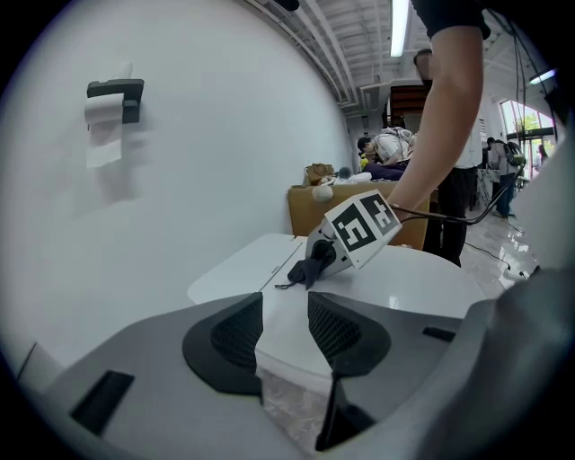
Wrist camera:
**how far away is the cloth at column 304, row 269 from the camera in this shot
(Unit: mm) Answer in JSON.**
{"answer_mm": 257}

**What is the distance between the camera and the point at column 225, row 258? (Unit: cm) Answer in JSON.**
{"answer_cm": 54.6}

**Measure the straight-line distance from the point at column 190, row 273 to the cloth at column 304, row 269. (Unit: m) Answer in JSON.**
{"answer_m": 0.437}

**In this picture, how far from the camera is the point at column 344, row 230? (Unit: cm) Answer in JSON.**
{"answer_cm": 17.3}

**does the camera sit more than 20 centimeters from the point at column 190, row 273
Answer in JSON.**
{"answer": true}

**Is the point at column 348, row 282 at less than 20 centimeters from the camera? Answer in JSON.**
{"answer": false}

